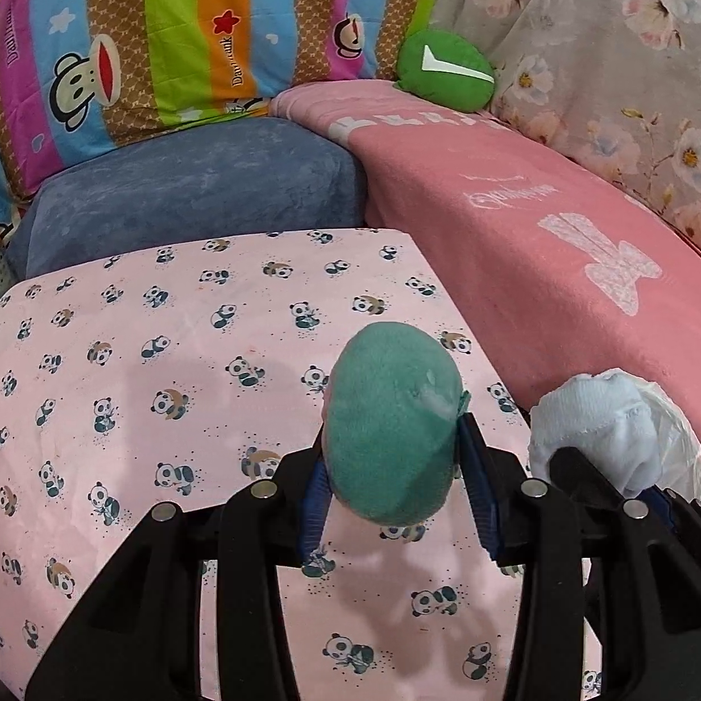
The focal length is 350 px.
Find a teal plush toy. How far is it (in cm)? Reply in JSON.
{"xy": [393, 423], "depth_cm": 9.5}
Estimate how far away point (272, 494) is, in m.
0.07
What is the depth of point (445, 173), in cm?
57.5
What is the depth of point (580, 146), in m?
0.89
